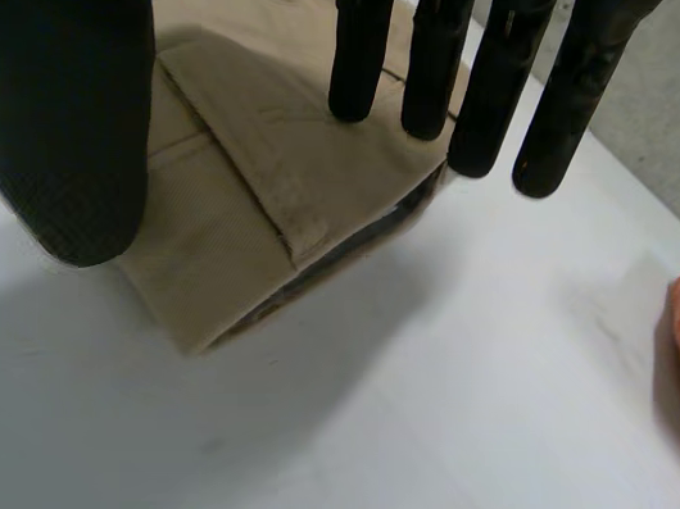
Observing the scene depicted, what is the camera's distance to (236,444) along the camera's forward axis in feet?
0.400

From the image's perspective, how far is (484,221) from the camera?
26.3 centimetres

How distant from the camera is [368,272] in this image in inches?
7.33

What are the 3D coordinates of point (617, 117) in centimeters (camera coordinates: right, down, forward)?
(31.9, -15.7, 55.7)

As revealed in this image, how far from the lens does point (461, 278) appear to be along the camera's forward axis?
0.217 metres

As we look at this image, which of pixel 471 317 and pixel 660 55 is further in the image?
pixel 660 55

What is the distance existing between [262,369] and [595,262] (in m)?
0.257

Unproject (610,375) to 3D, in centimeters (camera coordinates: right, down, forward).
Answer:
(12.9, 5.8, 23.8)

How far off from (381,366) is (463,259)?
0.280 feet

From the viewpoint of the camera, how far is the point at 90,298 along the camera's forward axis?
12.3cm

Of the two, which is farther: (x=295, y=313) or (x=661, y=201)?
(x=661, y=201)

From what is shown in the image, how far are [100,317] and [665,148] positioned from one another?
24.04 inches

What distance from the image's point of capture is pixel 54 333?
11.4 cm

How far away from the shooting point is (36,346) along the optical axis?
0.363ft

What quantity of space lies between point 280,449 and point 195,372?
28 mm

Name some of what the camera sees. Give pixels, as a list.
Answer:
- waistband [264, 182]

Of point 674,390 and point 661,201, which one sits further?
point 661,201

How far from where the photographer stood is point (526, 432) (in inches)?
7.11
